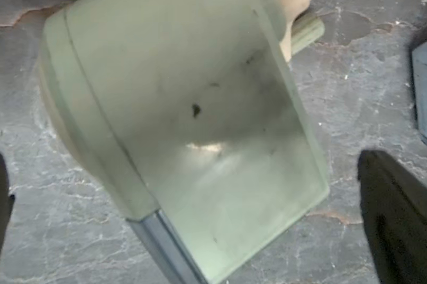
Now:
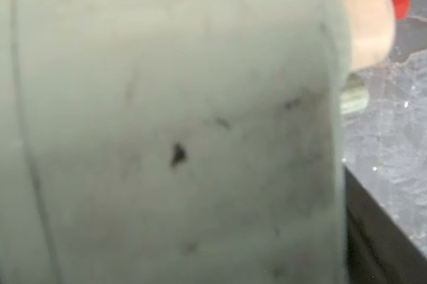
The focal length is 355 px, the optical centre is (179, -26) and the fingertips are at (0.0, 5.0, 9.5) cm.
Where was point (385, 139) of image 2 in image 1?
[329, 102]
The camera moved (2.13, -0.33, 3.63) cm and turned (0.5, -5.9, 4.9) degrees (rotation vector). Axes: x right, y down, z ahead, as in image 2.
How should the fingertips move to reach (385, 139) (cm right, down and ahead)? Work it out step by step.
Same point in image 1: (329, 102)
Lens distortion: small
With the camera's turn undone = (329, 102) rotated by (-0.5, 5.9, -4.9) degrees = (386, 97)
Shift in y = 97 - 139 = -42 px
Pixels from centre = 97 - (-26) = 123 px
Depth = (focal length × move down - pixels from centre × move ahead) / shift = (355 × (-0.33) - 123 × 3.63) / (-42) = (-117.15 - 446.49) / (-42) = -563.64 / (-42) = 13.4 cm
Right of the camera ≈ 7.8 cm
Down from the camera ≈ 5.9 cm
From the fingertips = (right, down, depth) - fingertips = (7.8, 5.9, 13.4) - (0.0, 5.0, 9.5) = (7.8, 0.9, 3.9) cm
Between the fingers? no
